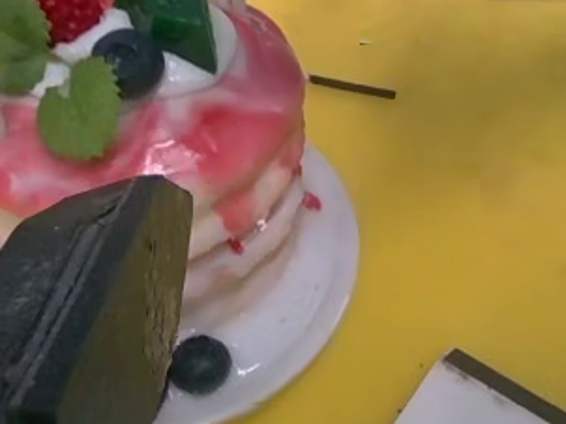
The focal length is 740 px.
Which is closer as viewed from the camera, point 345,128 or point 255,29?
point 255,29

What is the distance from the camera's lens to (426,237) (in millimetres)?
228

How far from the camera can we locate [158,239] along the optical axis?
0.089 meters

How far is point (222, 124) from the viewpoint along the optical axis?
0.160 m

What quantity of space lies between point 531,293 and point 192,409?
0.336 ft

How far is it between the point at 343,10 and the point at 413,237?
0.126m

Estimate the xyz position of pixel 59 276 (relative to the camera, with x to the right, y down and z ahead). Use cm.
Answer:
(-2.0, 0.6, 7.1)

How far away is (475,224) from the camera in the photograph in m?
0.232

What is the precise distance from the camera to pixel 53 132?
0.490ft

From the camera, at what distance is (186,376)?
0.177 m

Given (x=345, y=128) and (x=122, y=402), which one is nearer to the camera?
(x=122, y=402)

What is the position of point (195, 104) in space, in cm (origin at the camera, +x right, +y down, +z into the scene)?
(-1.8, -2.3, 15.9)

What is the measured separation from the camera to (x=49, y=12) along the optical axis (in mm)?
154

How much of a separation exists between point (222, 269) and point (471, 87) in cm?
14.7

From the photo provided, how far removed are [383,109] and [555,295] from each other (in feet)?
0.304

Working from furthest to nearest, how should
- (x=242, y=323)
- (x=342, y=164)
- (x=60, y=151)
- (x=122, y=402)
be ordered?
(x=342, y=164), (x=242, y=323), (x=60, y=151), (x=122, y=402)

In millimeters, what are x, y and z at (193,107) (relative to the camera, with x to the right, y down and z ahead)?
(-19, -23, 158)

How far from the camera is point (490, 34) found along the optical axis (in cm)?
30.3

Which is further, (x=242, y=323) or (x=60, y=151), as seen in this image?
(x=242, y=323)

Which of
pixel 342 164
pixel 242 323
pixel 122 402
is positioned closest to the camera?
pixel 122 402

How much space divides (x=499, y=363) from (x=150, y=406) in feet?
0.442

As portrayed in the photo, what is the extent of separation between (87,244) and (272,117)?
0.097 meters

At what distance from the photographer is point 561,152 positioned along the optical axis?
254mm
